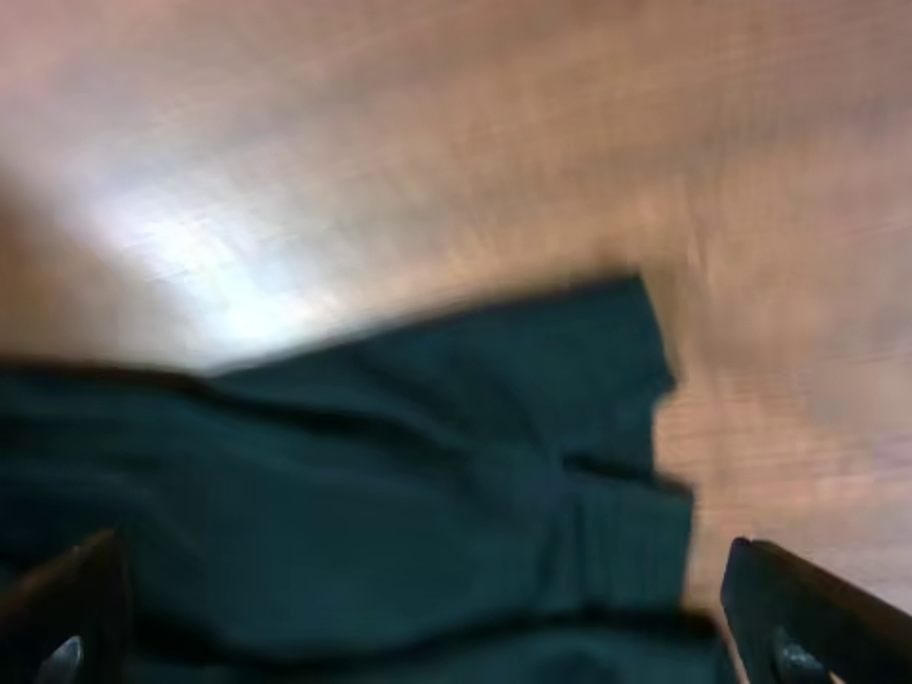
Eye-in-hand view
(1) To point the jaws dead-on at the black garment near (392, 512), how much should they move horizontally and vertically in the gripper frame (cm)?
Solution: 1.8 centimetres to the left, then 7.5 centimetres down
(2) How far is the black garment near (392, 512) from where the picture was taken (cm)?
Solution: 21.8 centimetres
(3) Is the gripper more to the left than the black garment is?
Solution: No
